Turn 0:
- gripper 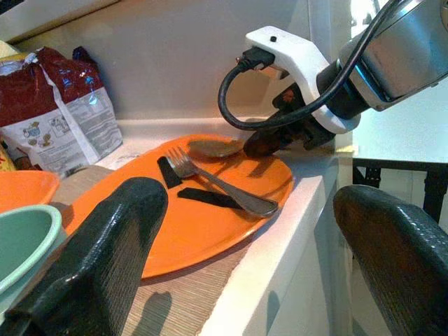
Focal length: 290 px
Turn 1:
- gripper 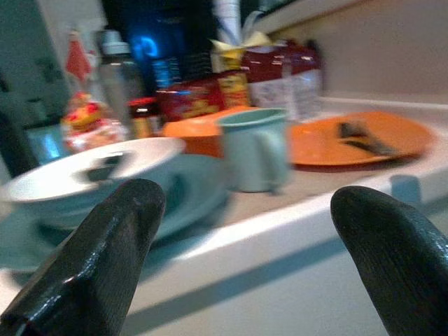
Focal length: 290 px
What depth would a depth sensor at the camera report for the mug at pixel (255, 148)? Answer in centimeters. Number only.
28.4

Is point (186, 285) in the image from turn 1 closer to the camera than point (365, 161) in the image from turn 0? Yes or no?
yes

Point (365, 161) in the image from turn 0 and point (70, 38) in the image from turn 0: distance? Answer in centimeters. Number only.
49.3

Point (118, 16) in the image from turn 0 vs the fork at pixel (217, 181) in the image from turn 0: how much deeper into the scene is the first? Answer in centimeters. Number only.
9.7

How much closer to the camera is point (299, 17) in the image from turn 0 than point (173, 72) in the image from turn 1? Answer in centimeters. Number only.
45.5

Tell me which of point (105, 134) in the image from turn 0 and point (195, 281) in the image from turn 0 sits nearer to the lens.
point (195, 281) in the image from turn 0

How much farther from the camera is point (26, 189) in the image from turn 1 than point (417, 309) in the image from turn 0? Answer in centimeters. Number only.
19.2

